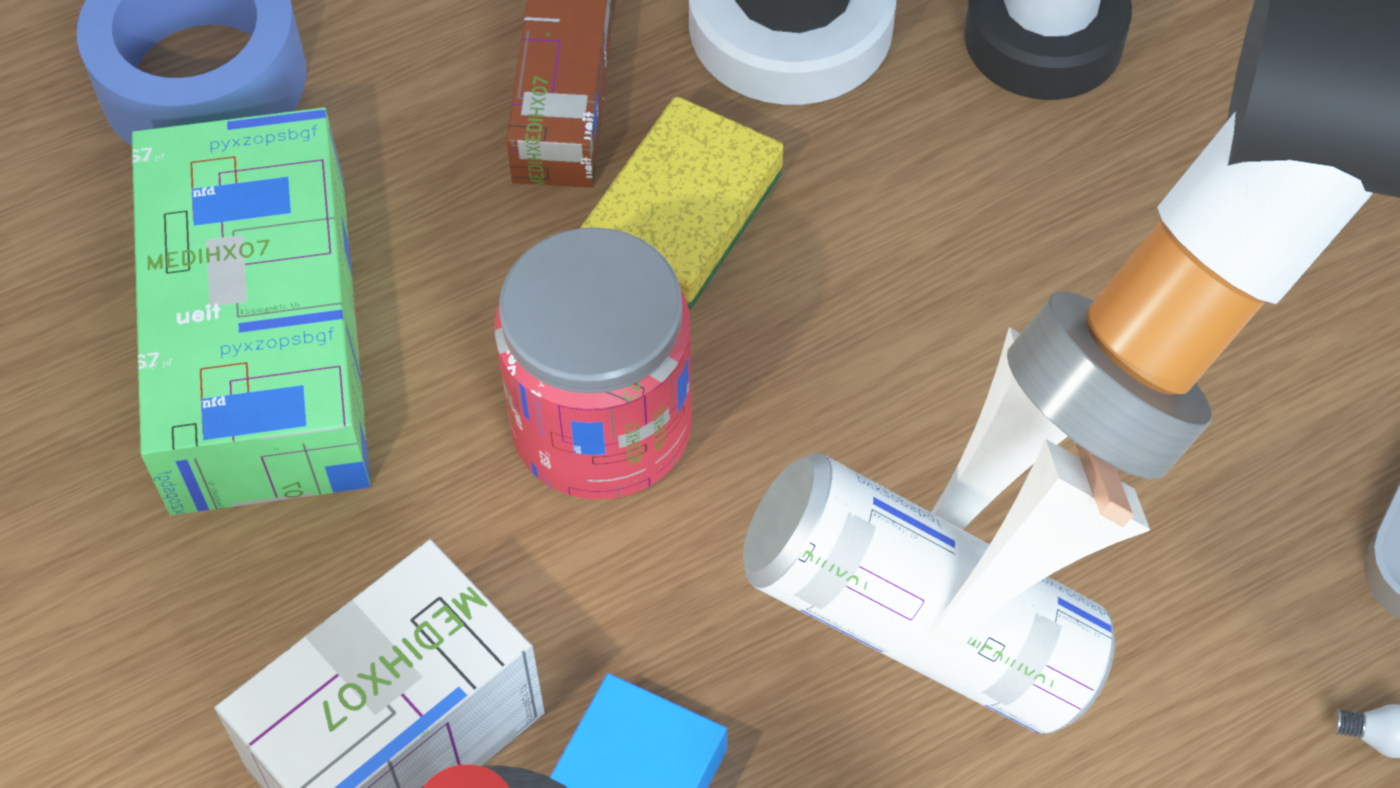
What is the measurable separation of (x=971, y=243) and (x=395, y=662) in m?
0.39

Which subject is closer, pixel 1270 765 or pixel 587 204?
pixel 1270 765

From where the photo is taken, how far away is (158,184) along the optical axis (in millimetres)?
1057

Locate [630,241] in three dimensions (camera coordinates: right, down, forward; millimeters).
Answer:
(-32, -69, 977)

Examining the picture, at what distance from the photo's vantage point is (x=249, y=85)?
110.9 cm

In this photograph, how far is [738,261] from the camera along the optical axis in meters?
1.11

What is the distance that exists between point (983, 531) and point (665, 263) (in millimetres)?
204

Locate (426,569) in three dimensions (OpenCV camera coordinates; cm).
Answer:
(-11.9, 7.6, 93.4)

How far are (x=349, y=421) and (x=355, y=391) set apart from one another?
44 mm

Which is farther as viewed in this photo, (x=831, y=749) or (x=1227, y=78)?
(x=1227, y=78)

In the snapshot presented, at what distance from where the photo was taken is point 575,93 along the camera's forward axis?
1.11 m

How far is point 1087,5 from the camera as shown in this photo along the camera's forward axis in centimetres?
112.2

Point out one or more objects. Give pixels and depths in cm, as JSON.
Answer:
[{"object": "bulb", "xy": [1372, 728], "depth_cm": 95.8}]

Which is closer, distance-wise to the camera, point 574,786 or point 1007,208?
point 574,786

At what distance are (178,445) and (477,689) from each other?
0.632 ft

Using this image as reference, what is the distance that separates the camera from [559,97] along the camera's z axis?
111.4cm

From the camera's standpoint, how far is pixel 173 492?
1.02 metres

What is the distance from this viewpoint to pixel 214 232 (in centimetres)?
104.2
